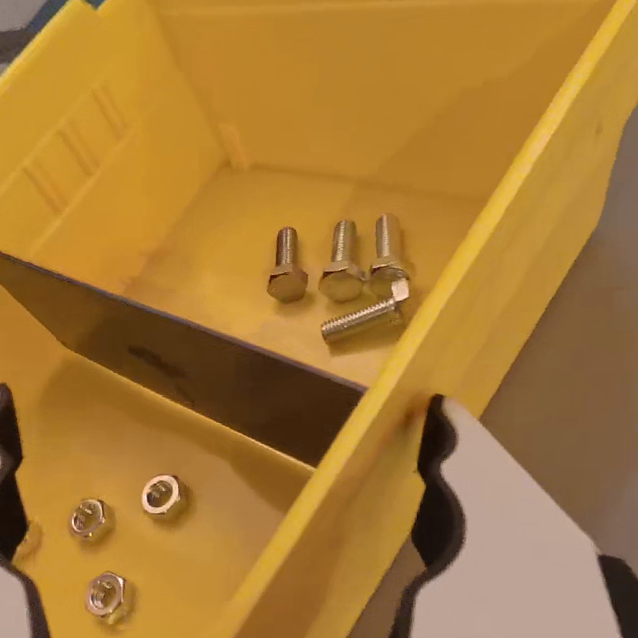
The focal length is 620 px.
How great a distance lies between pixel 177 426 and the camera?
239 millimetres

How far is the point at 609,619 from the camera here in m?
0.078

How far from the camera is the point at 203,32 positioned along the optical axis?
0.952ft

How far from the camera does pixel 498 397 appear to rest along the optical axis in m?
0.225
